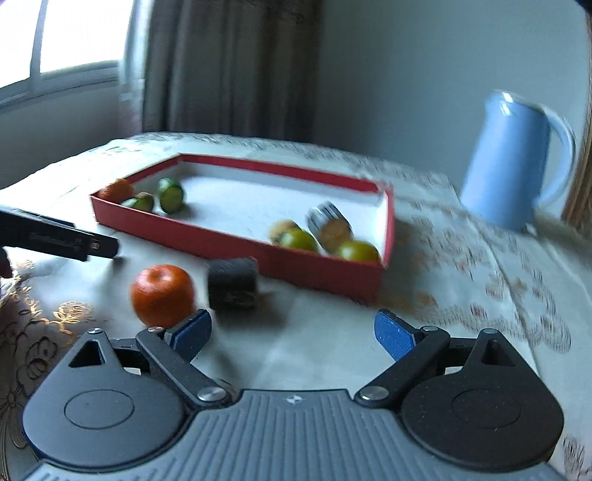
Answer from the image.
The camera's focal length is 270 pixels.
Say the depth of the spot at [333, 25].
Around 102.4 cm
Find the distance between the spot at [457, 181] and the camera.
Around 99.0 cm
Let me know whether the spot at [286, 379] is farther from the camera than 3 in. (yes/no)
Yes
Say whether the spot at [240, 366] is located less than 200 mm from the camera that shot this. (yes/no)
Yes
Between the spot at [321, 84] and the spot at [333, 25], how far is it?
Around 33.4 cm
